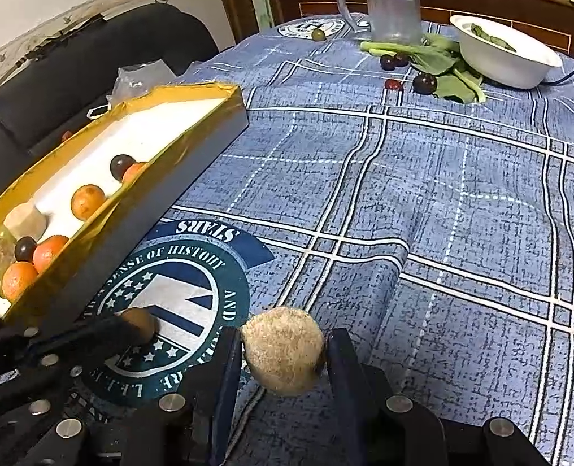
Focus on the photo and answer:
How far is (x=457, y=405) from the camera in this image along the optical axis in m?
0.125

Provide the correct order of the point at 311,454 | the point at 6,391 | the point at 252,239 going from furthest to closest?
the point at 252,239 → the point at 311,454 → the point at 6,391

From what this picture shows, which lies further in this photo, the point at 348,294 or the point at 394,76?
the point at 394,76

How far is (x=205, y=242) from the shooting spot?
8.84 inches

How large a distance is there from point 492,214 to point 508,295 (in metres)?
0.064

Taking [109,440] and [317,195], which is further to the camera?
[317,195]

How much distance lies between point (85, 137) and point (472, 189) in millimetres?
395

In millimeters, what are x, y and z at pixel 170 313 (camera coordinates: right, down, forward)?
(-66, 46, 186)

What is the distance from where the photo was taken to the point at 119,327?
0.482 ft

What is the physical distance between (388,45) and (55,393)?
509 millimetres

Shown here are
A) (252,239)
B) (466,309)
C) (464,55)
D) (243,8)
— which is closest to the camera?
(466,309)

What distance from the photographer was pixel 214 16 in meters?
1.458

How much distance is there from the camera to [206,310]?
18.4 centimetres

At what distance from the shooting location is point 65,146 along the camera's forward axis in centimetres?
32.4

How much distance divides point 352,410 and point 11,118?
1.139 meters

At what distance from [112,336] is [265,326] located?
8.0 cm

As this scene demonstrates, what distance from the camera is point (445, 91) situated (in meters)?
0.327

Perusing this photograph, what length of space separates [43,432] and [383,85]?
402 mm

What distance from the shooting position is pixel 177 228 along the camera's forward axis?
0.240 meters

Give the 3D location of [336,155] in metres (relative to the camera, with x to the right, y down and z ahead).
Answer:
(0.038, -0.060, 0.263)

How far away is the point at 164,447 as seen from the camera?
0.060 meters

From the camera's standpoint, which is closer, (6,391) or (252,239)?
(6,391)

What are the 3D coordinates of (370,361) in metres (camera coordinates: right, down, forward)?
(0.039, 0.059, 0.150)
